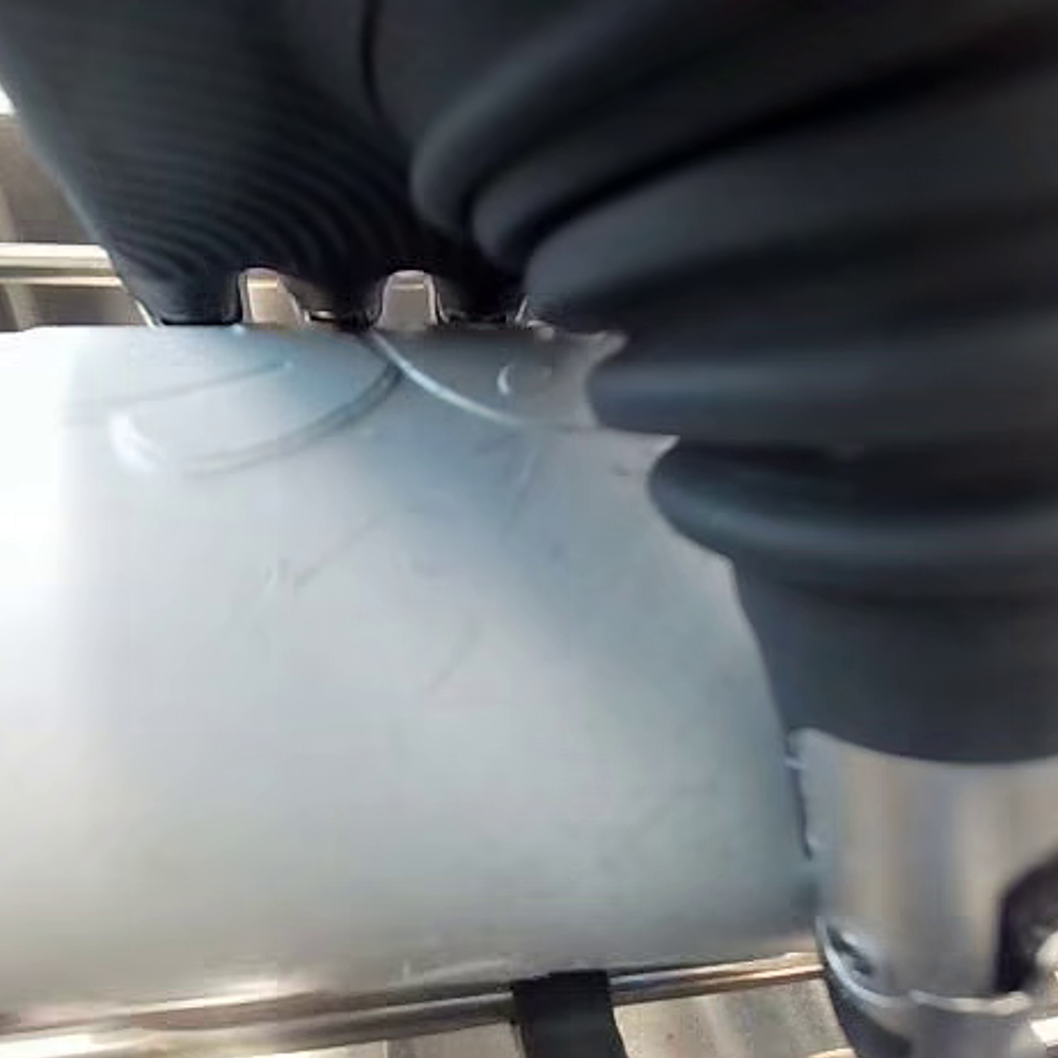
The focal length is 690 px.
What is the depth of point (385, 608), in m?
0.070
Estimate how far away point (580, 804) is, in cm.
7.1
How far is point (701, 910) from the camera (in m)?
0.076
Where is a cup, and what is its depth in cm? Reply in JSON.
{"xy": [308, 685], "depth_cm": 6.9}
